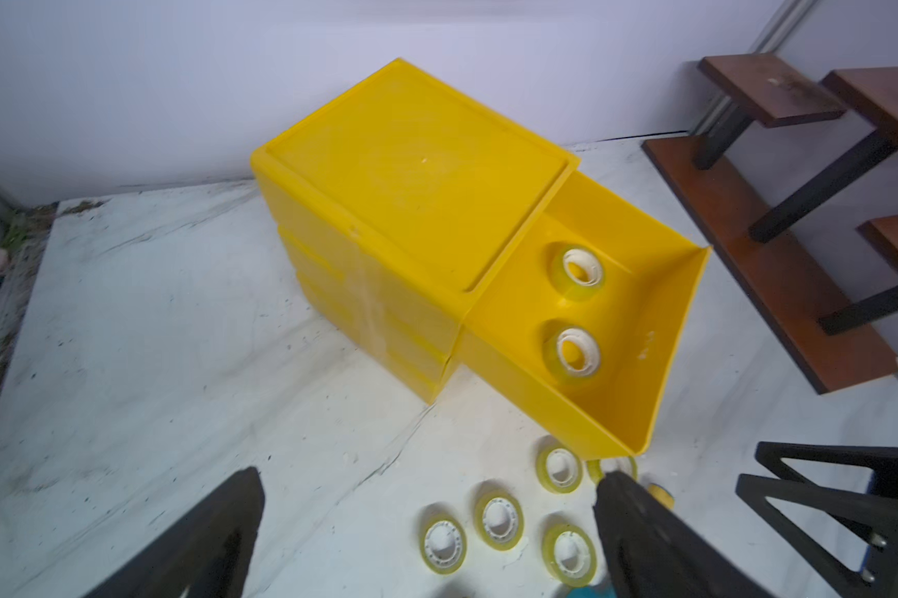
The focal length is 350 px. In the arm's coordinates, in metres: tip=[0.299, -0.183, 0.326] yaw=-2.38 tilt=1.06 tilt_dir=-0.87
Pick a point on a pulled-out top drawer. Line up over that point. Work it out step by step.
Pulled-out top drawer: pixel (642, 311)
Spot straight below the gripper: (400, 527)
Gap right in the picture ≈ 0.207 m
Gap up in the picture ≈ 0.152 m
Picture right, in the arm's axes = (cos(yaw), sin(yaw)) = (cos(-2.38), sin(-2.38)) = (-0.724, -0.690)
Picture up, in the arm's axes = (-sin(yaw), cos(yaw)) = (0.690, -0.724)
Move = gap right × picture right + gap up × picture up = 0.207 × (-0.724, -0.690) + 0.152 × (0.690, -0.724) = (-0.045, -0.253) m
Target = tip + move = (0.299, -0.183) + (-0.045, -0.253) = (0.254, -0.436) m
Length of the move = √((-0.045)² + (-0.253)²) = 0.257 m
Lined up already (within 0.02 m)? 0.257 ≥ 0.02, so no
